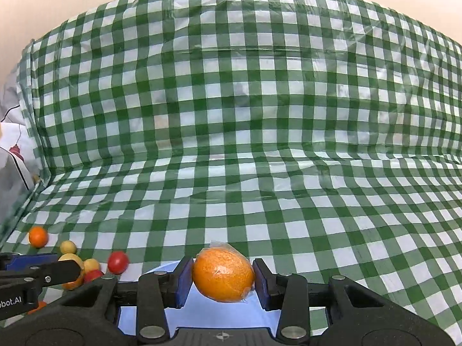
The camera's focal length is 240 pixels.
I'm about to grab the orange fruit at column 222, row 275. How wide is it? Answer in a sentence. From the image, the width of the orange fruit at column 222, row 275 is estimated at 3.4 centimetres.
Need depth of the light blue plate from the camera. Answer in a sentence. The z-distance from the camera to the light blue plate is 24.6 centimetres.
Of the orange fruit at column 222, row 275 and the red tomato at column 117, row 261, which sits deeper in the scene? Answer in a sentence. Between the orange fruit at column 222, row 275 and the red tomato at column 117, row 261, the greater distance from the camera belongs to the red tomato.
